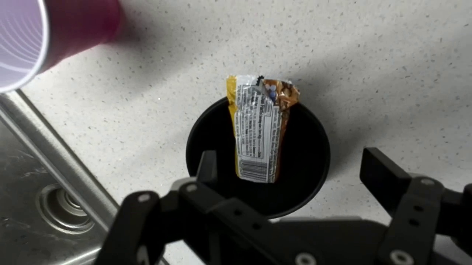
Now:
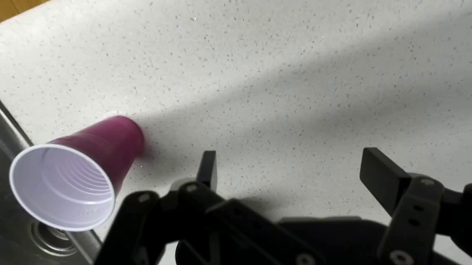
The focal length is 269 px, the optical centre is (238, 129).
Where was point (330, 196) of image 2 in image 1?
[404, 58]
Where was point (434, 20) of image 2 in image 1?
out of view
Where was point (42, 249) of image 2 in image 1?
[56, 228]
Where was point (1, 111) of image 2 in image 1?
out of view
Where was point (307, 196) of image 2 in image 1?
[367, 64]
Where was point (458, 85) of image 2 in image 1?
out of view
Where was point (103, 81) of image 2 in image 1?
out of view
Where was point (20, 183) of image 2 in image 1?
out of view
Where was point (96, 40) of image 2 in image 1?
out of view
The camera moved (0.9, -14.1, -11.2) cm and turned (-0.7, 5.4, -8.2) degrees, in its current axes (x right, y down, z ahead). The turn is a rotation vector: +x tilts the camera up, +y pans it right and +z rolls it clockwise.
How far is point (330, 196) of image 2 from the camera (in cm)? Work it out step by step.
Same point in image 1: (404, 58)
Lens distortion: small
With the camera's turn undone = (404, 58) rotated by (0.7, -5.4, 8.2) degrees = (379, 80)
Shift in y = 80 - 196 = -116 px
Pixels from centre = 80 - 129 = -49 px
Depth = (focal length * move down - pixels from centre * move ahead) / shift = (269 * (-14.1) - (-49) * (-11.2)) / (-116) = (-3792.9 - 548.8) / (-116) = -4341.7 / (-116) = 37.4 cm
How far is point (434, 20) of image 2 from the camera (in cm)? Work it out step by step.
Same point in image 1: out of view, so can't triangulate
Estimated depth: about 28.3 cm
